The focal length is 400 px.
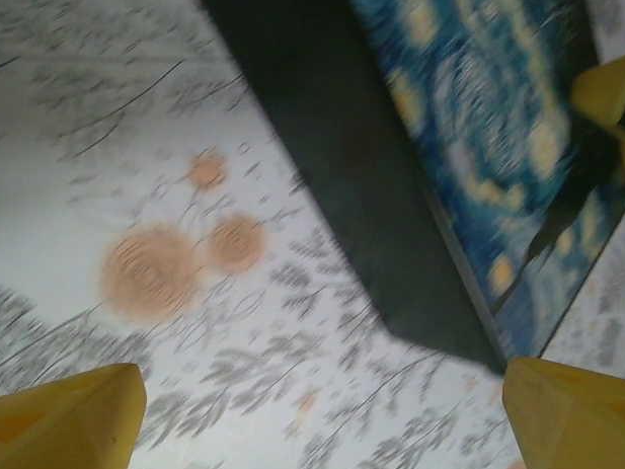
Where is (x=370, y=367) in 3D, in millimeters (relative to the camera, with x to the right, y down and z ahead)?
(36, 83, 246)

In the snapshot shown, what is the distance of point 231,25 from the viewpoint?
0.590 ft

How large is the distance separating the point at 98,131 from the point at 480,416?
1.080ft

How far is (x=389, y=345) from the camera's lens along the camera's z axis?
255mm

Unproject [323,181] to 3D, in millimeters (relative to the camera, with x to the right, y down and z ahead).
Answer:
(6, -26, 199)

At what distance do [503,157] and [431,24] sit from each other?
6.6 cm

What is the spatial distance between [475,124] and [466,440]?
0.836 ft

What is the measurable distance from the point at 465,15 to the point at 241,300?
161mm

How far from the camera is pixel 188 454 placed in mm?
185

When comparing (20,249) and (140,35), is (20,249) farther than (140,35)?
No

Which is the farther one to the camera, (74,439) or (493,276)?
(493,276)

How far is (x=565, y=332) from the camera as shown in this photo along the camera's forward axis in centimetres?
39.3

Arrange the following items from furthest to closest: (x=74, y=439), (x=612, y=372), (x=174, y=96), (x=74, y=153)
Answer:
(x=612, y=372)
(x=174, y=96)
(x=74, y=153)
(x=74, y=439)

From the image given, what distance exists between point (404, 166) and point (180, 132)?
10.3cm

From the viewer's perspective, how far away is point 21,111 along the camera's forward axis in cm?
14.8

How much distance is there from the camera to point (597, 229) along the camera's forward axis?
0.761 feet

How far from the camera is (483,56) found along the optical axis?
16.5cm

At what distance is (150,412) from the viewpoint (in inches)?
6.88

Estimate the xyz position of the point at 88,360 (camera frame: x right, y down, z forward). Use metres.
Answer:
(-0.092, 0.051, 0.161)

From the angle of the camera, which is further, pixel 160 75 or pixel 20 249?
pixel 160 75

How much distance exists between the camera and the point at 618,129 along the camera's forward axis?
0.184 m

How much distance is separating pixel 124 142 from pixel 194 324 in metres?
0.087

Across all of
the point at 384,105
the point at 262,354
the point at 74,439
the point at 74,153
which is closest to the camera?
the point at 74,439
